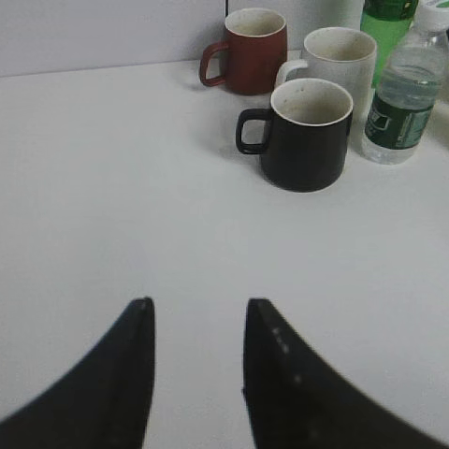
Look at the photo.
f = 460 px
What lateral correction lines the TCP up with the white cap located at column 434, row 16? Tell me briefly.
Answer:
Probably 8.2 in to the right.
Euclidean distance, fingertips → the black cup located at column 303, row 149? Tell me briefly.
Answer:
14.4 in from the fingertips.
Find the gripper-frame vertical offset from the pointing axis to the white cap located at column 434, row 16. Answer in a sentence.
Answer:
Shift 3.4 in up.
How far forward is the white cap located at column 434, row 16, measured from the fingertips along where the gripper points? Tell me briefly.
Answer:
13.4 in from the fingertips.
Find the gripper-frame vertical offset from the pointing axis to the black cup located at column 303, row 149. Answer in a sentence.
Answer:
It's 1.3 in down in the gripper's frame.
